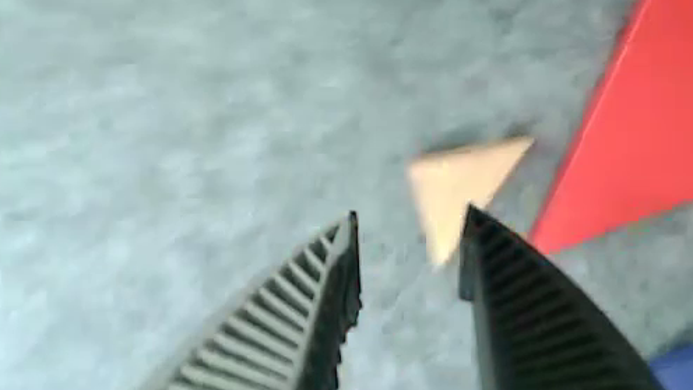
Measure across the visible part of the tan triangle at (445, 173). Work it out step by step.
True size: about 2.3 cm
Edge pixels: (420, 155), (488, 204)
Size in pixels = sqrt((488 - 420)^2 + (204 - 155)^2) = 84 px
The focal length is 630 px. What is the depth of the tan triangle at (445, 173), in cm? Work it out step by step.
Depth = focal length * true size / size in pixels = 630 * 2.3 / 84 = 17.2 cm
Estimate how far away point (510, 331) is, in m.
0.095
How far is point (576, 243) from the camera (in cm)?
18.4
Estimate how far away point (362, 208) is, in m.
0.185
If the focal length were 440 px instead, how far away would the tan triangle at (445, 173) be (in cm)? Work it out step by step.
Depth = focal length * true size / size in pixels = 440 * 2.3 / 84 = 12.0 cm
